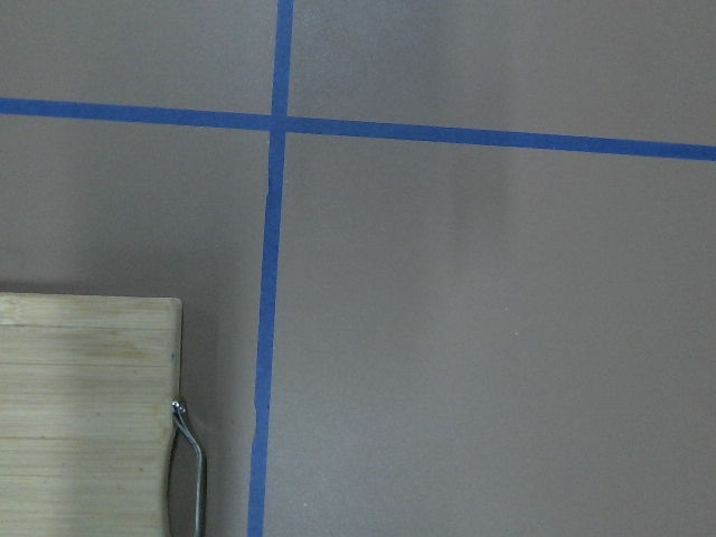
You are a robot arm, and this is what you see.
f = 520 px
What's the z-distance of the spot at pixel (237,416) from the camera in centimetres? No need to be exact. Write numbers in words. Thirty-four centimetres.
How far does the spot at pixel (262,366) lie from the point of view of this shot in centimetres? No need to be exact. Write numbers in words. Thirty-four centimetres.
Depth of the spot at pixel (561,385) from the viewer in centimetres? No need to be exact. Write numbers in words. Thirty-five centimetres.
the depth at the spot at pixel (283,59) in centimetres? No need to be exact. Write numbers in words. Thirty-four centimetres.
Range to the spot at pixel (511,458) in centimetres? No need to be exact. Write numbers in words. Thirty-five centimetres.
Where along the depth axis is the spot at pixel (208,157), counting from the camera in centimetres? No need to be exact. Write numbers in words. Thirty-four centimetres.
Distance, the spot at pixel (561,385) to the spot at pixel (208,157) in centimetres? No need to be exact. Write numbers in words. Twenty-eight centimetres.
Estimate how far from the lens the spot at pixel (261,191) is. Use centimetres. No need to be exact. Write numbers in words. Thirty-four centimetres.
